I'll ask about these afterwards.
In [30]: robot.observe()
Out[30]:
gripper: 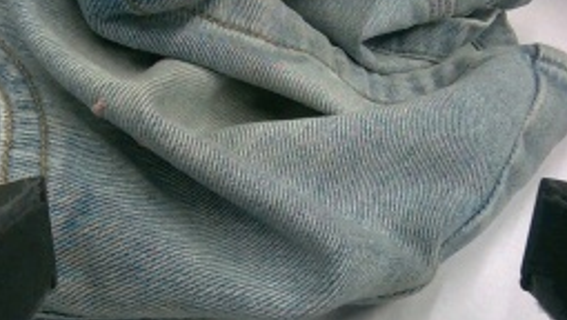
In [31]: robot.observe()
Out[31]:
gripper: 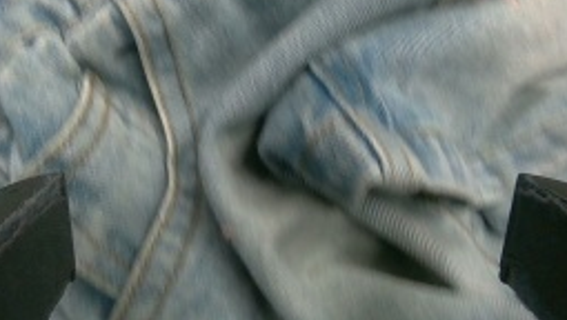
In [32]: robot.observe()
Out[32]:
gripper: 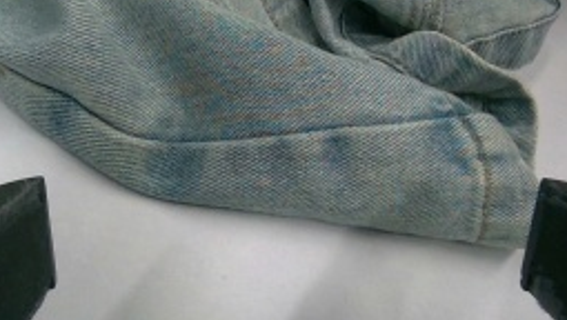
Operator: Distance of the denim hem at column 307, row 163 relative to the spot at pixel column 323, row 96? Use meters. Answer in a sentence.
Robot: Taking depth into account, the spot at pixel column 323, row 96 and the denim hem at column 307, row 163 are 0.019 meters apart.
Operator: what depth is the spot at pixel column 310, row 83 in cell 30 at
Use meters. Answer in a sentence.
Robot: Seen from the camera, the spot at pixel column 310, row 83 in cell 30 lies at a depth of 0.133 meters.
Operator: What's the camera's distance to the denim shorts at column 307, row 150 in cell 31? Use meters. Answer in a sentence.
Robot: The denim shorts at column 307, row 150 in cell 31 has a depth from the camera of 0.161 meters.
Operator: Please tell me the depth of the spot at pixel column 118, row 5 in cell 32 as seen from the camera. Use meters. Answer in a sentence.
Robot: Relative to the camera, the spot at pixel column 118, row 5 in cell 32 sits at a depth of 0.135 meters.
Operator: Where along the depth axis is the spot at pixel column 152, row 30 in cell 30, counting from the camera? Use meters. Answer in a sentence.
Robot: Looking through the camera, the spot at pixel column 152, row 30 in cell 30 is about 0.128 meters away.
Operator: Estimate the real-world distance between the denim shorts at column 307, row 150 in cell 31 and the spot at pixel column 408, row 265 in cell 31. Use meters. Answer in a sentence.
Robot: The denim shorts at column 307, row 150 in cell 31 and the spot at pixel column 408, row 265 in cell 31 sit about 0.050 meters from each other.
